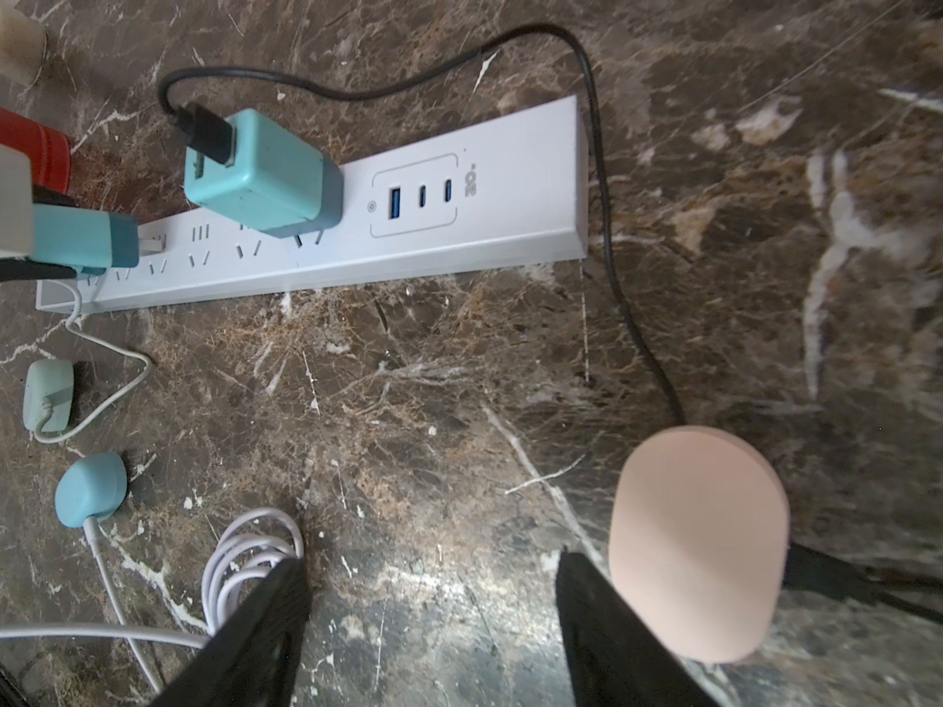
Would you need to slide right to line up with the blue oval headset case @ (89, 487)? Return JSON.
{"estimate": false}
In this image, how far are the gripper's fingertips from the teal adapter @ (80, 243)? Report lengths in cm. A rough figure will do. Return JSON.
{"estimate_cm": 23}
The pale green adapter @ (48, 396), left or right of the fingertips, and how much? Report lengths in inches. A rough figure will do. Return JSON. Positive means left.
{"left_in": 13}
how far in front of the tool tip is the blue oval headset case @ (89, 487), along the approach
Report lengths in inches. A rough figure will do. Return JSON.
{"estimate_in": 6}
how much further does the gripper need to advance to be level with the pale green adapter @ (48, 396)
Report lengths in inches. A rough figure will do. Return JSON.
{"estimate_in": 8}
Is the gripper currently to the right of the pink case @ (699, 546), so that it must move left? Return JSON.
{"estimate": false}
